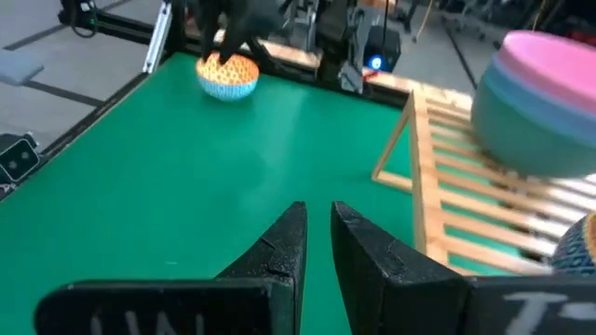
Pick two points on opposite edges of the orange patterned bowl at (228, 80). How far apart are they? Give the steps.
Actual size ≈ 10.8 cm
Opposite edges: (197, 75), (256, 80)
Apparent size = √((256 - 197)² + (80 - 75)²) = 59 px
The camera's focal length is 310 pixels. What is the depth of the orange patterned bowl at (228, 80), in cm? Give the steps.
Distance = focal length × actual size / apparent size = 310 × 10.8 / 59 = 56.7 cm
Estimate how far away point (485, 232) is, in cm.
24.9
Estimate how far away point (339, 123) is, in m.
0.63
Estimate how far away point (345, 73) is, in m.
0.73
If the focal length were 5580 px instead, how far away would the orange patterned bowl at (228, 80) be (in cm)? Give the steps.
Distance = focal length × actual size / apparent size = 5580 × 10.8 / 59 = 1021.4 cm
